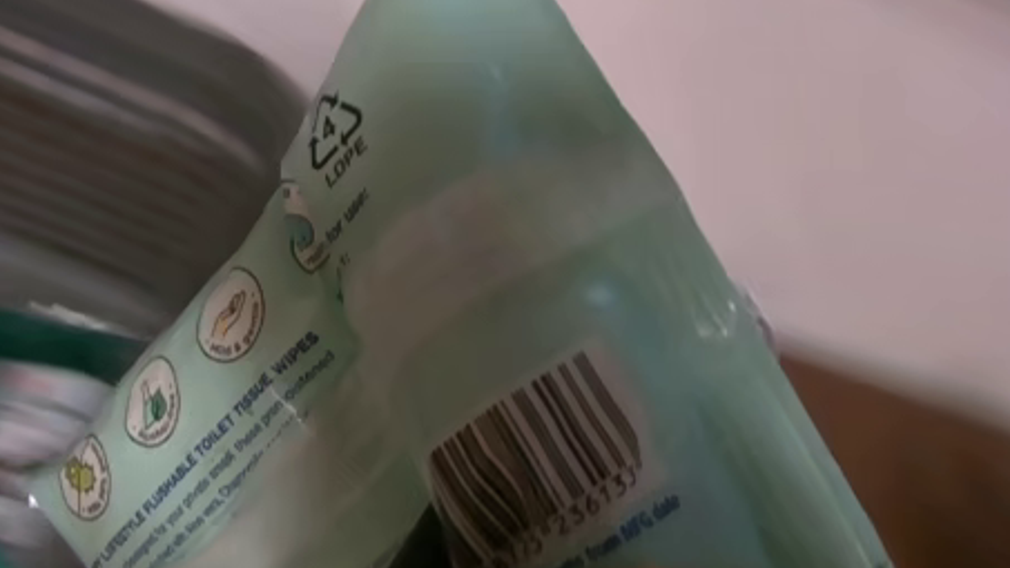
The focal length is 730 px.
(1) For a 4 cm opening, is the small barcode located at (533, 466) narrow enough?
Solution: Yes.
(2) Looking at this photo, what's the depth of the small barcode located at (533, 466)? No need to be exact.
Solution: 0.08 m.
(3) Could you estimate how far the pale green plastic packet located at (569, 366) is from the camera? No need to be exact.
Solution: 0.08 m.
